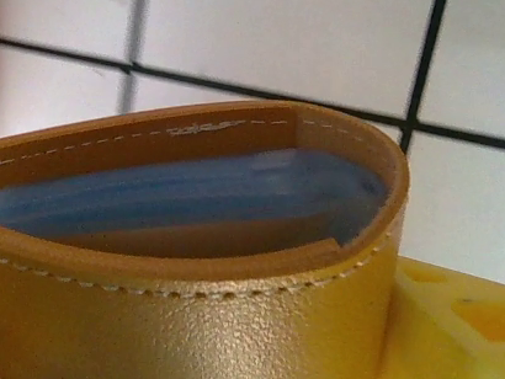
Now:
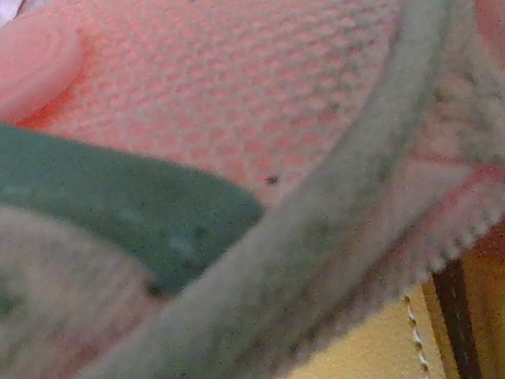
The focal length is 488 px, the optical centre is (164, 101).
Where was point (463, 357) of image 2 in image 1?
on the gripper
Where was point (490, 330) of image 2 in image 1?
on the gripper
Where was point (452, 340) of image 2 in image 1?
on the gripper
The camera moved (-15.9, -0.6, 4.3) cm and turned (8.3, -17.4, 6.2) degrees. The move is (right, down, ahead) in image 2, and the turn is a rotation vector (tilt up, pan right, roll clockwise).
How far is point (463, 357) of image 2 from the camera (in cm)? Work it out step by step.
Match in image 1: it moves with the camera, so can't triangulate
Depth ≈ 8.0 cm
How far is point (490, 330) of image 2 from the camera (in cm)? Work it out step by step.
Match in image 1: it moves with the camera, so can't triangulate
Depth ≈ 7.3 cm
